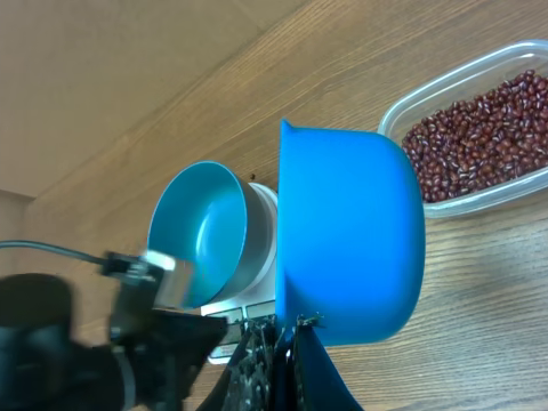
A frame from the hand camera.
Q1. What's the distance from my viewpoint to point <290, 33>?
A1. I'd say 54.5 cm.

Q2. i need the depth for point <232, 37>
A2. Close to 59.0 cm.

Q3. How far does the camera sit from point <266, 241>?
A3. It's roughly 40.8 cm from the lens.

Q4. whether point <276, 191> is farther from the viewer than point <19, 147>
Return a boolean.
A4. false

Q5. Any idea how far point <276, 191> is from point <266, 241>?
A5. My estimate is 10.0 cm.

Q6. Please estimate how far point <19, 147> lies from point <232, 37>.
A6. I'd say 53.7 cm.

Q7. what depth is point <420, 312> at
A7. Close to 34.5 cm.

